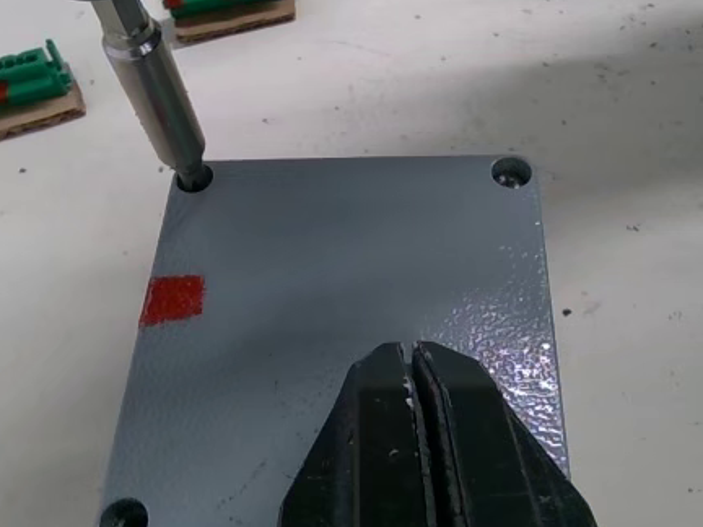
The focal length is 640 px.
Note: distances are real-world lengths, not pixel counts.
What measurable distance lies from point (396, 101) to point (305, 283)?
0.117m

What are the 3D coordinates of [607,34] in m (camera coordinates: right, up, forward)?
(0.088, 0.078, 0.225)

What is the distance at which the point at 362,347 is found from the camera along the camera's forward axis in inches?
4.21

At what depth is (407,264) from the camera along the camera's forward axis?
115mm

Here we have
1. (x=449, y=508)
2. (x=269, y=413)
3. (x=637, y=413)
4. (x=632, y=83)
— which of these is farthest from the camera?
(x=632, y=83)

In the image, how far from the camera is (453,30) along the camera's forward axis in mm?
231

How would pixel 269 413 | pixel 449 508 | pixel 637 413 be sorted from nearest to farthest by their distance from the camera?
pixel 449 508 < pixel 269 413 < pixel 637 413

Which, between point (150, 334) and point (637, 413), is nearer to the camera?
point (150, 334)

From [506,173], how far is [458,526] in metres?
0.084

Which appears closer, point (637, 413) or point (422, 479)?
point (422, 479)

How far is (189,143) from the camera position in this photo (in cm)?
11.7

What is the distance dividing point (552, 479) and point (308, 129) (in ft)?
0.527

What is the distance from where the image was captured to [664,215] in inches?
7.19

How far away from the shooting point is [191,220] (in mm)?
121

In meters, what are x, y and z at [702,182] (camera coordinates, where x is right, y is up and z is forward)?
(0.102, 0.023, 0.188)

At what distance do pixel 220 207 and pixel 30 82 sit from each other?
13.2 centimetres

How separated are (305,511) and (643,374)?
12.0 cm

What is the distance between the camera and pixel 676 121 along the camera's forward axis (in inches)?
7.95

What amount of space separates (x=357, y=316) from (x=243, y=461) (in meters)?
0.031

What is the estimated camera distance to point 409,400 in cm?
8.1

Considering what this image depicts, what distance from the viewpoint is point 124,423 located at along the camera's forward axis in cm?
10.2

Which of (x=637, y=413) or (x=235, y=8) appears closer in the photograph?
(x=637, y=413)

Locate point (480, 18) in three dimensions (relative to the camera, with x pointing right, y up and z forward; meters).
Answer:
(0.046, 0.087, 0.234)
